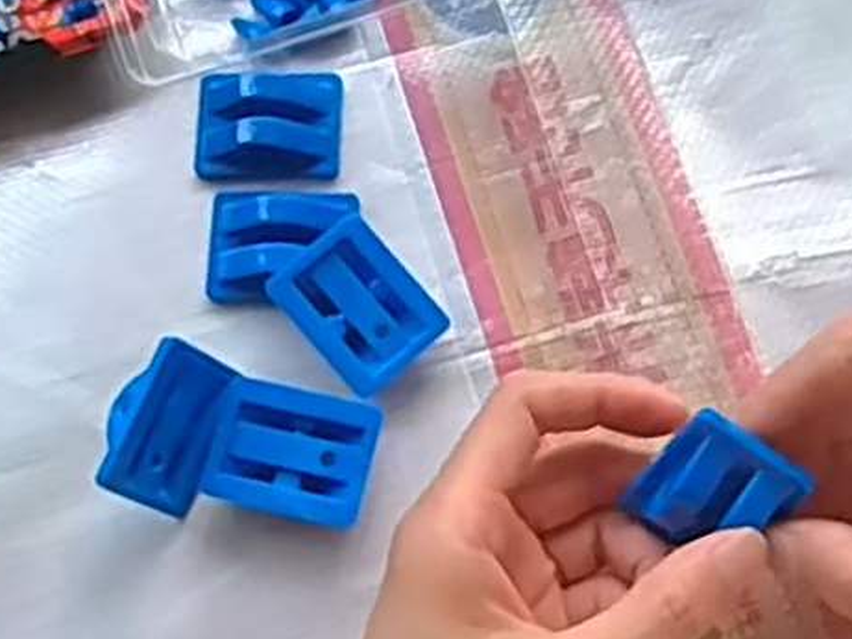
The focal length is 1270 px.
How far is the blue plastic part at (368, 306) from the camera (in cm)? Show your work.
Endpoints: (308, 248), (411, 366)
True size ≈ 4.6 cm
Size in pixels = √((411 - 308)² + (366 - 248)²) = 157 px
Depth = focal length × true size / size in pixels = 1270 × 4.6 / 157 = 37.2 cm
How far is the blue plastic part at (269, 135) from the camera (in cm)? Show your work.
Endpoints: (195, 128), (342, 128)
True size ≈ 4.5 cm
Size in pixels = 342 - 195 = 147 px
Depth = focal length × true size / size in pixels = 1270 × 4.5 / 147 = 38.9 cm
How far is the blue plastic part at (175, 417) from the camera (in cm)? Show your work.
Endpoints: (188, 343), (136, 504)
True size ≈ 4.8 cm
Size in pixels = √((188 - 136)² + (504 - 343)²) = 169 px
Depth = focal length × true size / size in pixels = 1270 × 4.8 / 169 = 36.1 cm
